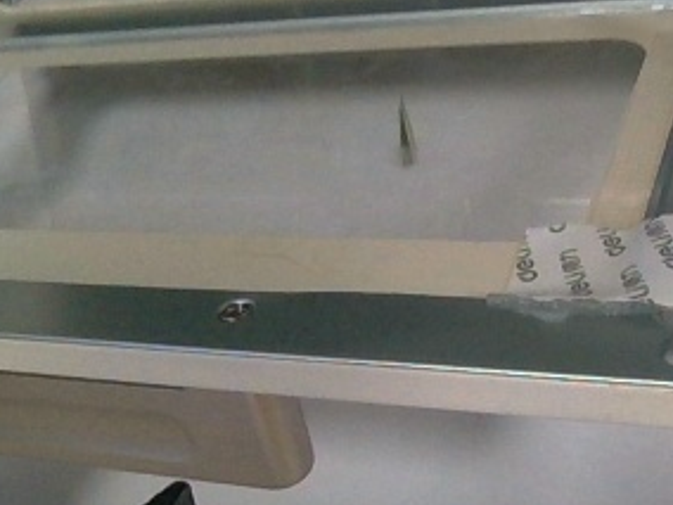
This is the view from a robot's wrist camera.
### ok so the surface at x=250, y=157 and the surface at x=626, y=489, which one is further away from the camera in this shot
the surface at x=250, y=157

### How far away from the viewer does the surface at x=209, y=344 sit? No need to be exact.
6 inches

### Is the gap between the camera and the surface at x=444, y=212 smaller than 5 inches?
nope

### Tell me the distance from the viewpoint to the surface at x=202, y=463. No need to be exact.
8 inches

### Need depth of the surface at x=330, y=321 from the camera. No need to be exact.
6 inches

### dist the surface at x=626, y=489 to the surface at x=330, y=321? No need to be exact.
4 inches

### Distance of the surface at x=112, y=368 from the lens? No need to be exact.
7 inches

